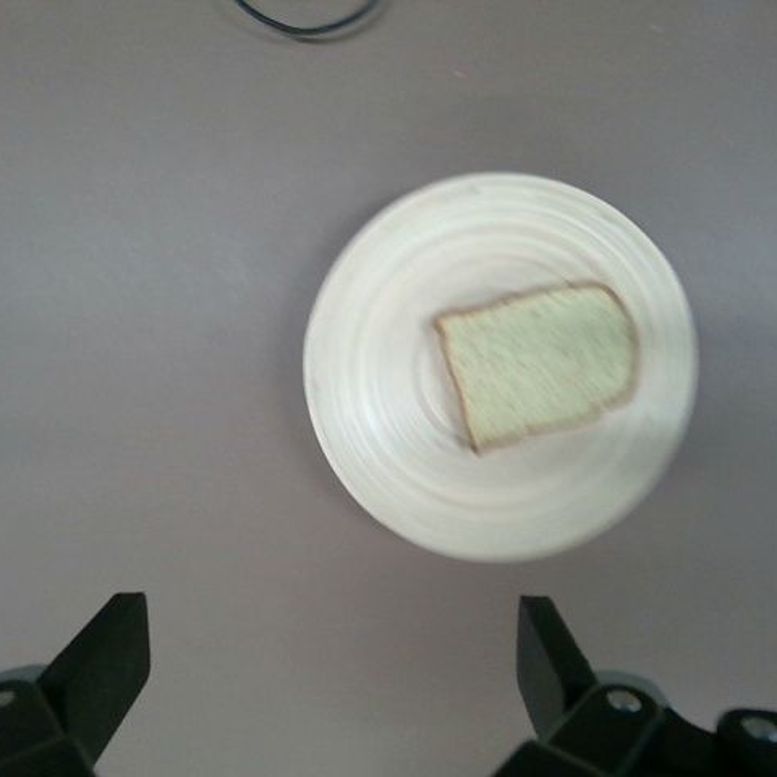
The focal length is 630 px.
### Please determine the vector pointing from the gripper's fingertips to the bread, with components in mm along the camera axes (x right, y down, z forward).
[144, -90, 331]

